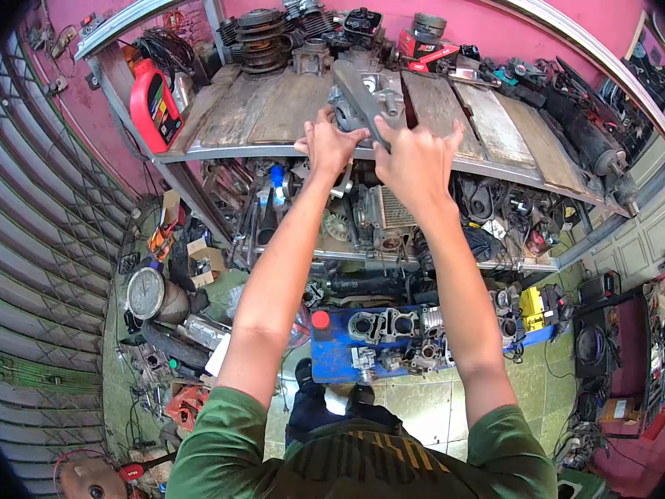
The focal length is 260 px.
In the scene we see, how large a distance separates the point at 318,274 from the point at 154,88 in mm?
1218

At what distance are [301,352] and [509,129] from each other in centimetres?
138.5

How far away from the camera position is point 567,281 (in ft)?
4.63

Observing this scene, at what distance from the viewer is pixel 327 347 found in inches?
34.84

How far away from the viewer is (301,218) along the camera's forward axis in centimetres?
36.0

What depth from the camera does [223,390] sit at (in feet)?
0.76

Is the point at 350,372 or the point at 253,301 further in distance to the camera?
the point at 350,372

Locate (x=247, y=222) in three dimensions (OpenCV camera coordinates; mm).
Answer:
(-359, -116, 1045)

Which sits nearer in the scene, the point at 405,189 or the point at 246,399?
the point at 246,399

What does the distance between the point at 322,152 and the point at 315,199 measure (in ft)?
0.26

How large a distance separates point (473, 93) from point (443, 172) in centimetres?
60.6

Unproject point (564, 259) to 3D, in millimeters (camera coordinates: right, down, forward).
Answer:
(1218, 49, 935)

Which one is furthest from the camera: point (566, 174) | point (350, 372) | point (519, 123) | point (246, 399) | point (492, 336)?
point (350, 372)

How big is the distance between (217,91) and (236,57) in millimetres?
169

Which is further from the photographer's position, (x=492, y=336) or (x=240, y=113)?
(x=240, y=113)

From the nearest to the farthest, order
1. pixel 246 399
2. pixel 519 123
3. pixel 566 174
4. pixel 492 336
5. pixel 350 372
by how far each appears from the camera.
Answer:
pixel 246 399
pixel 492 336
pixel 566 174
pixel 519 123
pixel 350 372

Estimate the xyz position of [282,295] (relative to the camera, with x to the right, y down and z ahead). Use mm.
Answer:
(-68, 61, 337)

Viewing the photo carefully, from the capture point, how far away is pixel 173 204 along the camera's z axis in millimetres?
1552

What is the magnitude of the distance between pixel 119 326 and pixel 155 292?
62.0 centimetres

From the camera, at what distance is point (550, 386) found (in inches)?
41.46

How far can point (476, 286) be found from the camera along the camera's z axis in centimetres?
27.9

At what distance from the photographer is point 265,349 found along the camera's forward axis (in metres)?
0.29

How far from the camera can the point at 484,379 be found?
0.842 ft
